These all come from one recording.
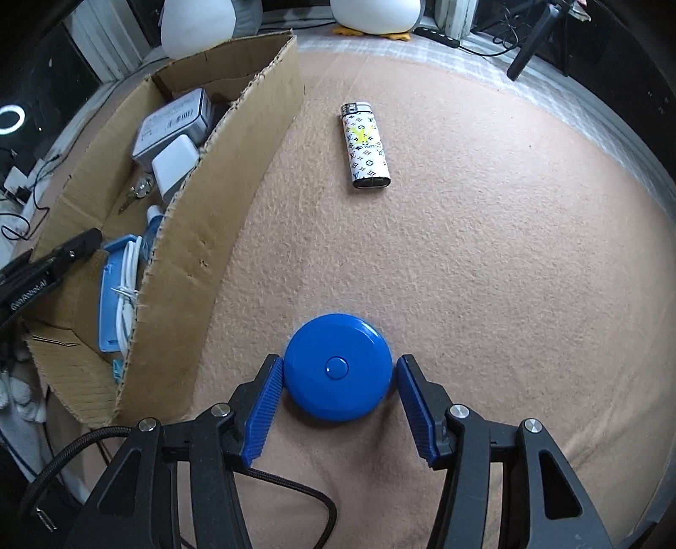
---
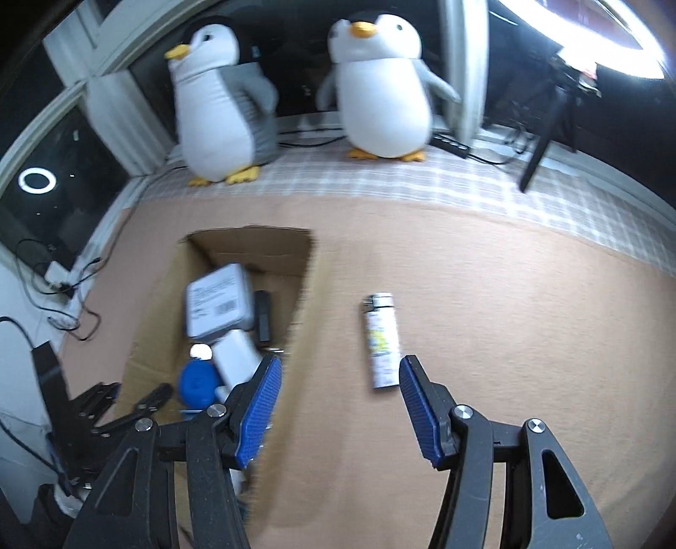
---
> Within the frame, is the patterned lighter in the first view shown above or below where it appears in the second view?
Above.
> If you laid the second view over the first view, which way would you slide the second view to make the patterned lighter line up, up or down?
Up.
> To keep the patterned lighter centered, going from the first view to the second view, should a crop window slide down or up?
Down.
